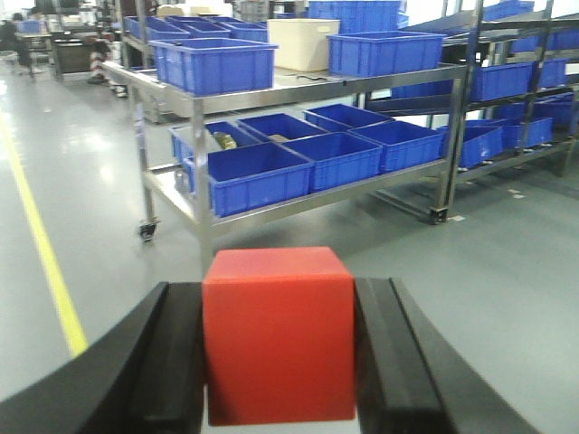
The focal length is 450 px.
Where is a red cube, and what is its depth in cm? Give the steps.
Position in the image: (278, 305)
Edges: (205, 338), (352, 332)
Size in pixels = sqrt((352 - 205)^2 + (338 - 332)^2) = 147 px
True size ≈ 3.3 cm
Depth = focal length * true size / size in pixels = 450 * 3.3 / 147 = 10.1 cm
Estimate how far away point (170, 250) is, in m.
2.240
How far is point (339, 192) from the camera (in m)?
1.993
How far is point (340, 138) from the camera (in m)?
2.329
